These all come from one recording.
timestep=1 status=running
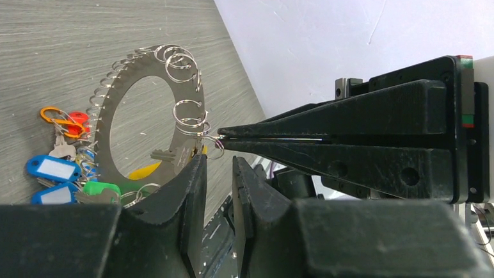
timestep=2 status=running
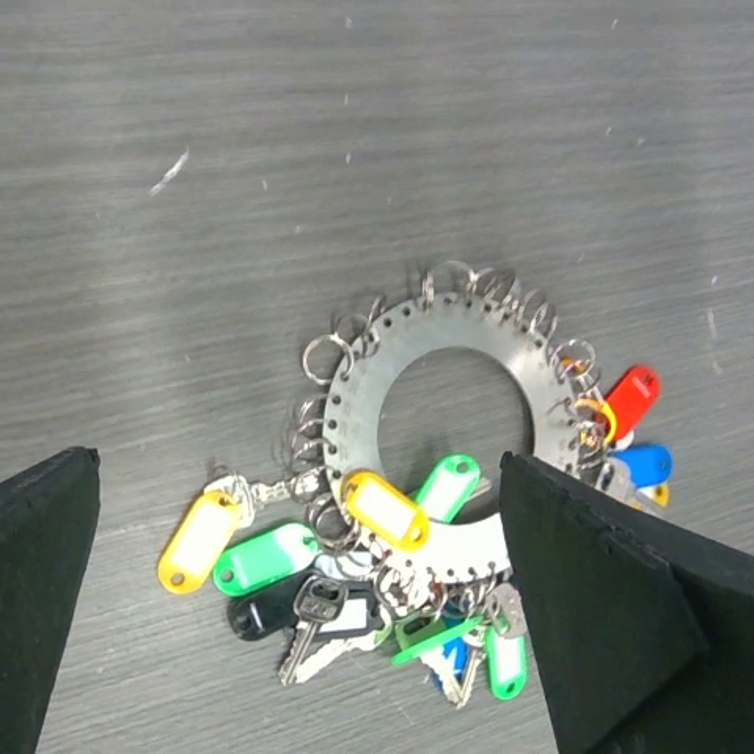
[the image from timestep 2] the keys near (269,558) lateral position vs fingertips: left by 0.6 inches
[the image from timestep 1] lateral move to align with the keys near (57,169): left by 6.1 inches
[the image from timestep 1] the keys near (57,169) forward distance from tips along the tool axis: 2.2 inches
